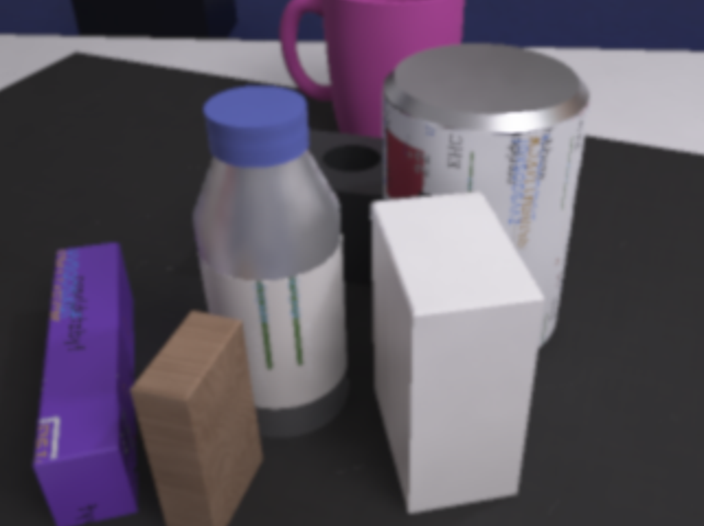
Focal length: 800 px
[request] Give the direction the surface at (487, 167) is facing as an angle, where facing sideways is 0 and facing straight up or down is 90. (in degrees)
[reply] 0°
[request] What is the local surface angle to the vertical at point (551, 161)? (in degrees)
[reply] 0°
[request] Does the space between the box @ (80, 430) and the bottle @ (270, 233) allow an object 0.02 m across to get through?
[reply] yes
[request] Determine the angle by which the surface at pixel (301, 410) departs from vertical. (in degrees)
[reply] 1°
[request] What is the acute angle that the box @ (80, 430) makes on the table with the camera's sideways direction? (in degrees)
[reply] 77°
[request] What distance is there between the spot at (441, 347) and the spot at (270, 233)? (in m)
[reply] 0.06 m
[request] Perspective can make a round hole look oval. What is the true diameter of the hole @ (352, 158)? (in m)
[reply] 0.03 m
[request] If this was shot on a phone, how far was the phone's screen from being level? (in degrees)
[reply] 55°
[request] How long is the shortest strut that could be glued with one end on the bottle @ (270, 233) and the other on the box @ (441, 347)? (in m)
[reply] 0.01 m
